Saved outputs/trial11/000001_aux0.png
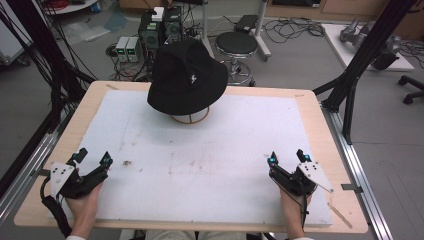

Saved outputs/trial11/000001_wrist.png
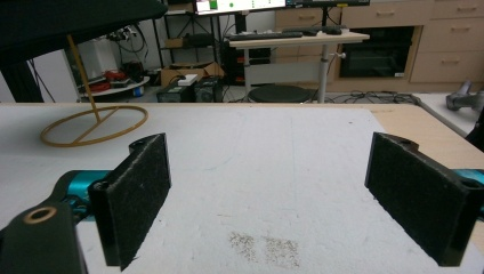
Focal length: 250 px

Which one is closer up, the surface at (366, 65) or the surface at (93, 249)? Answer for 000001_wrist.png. the surface at (93, 249)
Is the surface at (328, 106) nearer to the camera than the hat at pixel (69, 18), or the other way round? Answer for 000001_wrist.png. the hat at pixel (69, 18)
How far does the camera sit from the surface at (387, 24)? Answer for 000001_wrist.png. roughly 217 centimeters
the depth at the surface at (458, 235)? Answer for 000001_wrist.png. roughly 6 centimeters
